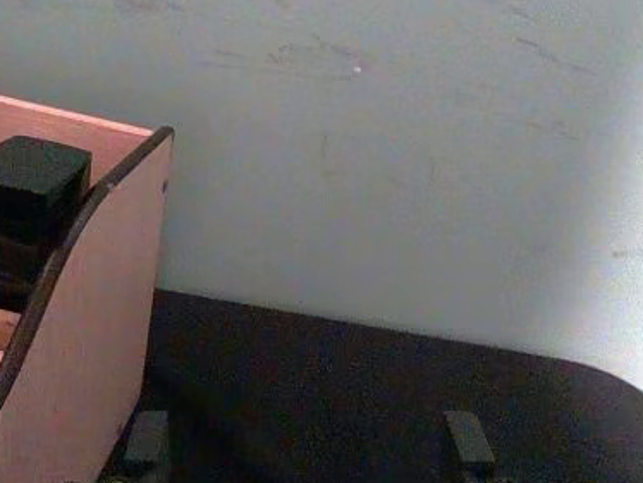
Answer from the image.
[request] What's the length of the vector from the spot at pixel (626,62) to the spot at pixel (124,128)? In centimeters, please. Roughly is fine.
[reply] about 26 cm
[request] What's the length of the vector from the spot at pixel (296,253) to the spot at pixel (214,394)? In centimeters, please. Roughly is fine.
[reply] about 11 cm
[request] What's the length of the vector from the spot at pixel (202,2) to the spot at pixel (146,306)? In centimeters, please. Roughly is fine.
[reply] about 16 cm
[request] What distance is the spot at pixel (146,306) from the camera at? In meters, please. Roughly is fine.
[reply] about 0.29 m
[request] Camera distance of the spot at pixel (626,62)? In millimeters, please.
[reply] about 365 mm
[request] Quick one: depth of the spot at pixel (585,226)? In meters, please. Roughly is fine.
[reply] about 0.41 m
